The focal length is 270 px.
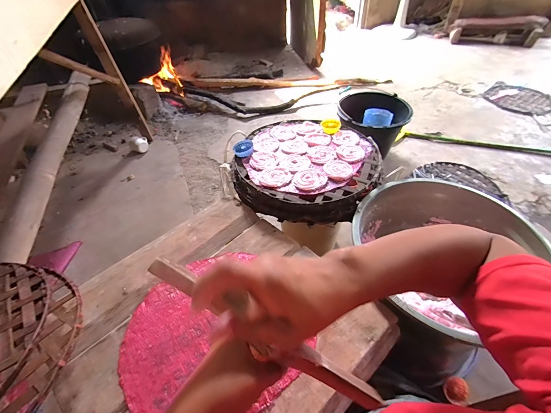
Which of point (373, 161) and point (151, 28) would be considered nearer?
point (373, 161)

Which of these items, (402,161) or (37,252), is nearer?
(37,252)

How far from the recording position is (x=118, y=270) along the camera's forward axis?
62.3 cm

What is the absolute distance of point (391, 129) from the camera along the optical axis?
48.26 inches

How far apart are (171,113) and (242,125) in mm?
529

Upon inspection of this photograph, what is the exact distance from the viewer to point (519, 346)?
232mm

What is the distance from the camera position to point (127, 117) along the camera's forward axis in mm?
1505

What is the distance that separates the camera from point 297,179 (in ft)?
2.318

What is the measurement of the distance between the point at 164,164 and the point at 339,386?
136.9 centimetres

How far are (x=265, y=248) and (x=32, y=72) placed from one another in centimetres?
168.6

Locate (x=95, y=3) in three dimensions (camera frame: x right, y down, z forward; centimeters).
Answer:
(-117.8, -132.7, 179.0)

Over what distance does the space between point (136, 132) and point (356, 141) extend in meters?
1.444

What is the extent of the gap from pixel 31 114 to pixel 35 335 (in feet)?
3.570

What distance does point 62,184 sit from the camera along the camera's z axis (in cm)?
134.1

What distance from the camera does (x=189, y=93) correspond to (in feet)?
6.138

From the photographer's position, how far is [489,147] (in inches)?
55.05

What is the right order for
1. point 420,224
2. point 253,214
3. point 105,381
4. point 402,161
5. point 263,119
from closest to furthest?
point 105,381 < point 253,214 < point 420,224 < point 402,161 < point 263,119

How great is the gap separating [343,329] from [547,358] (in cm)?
34.3

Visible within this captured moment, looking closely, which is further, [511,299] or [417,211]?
[417,211]

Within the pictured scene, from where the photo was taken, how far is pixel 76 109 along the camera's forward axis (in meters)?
1.093

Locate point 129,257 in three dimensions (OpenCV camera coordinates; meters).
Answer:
(-0.351, 0.122, 0.658)

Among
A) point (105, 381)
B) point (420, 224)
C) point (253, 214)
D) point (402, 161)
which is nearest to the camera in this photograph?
point (105, 381)

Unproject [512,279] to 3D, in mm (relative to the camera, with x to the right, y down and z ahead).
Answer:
(228, 70, 264)
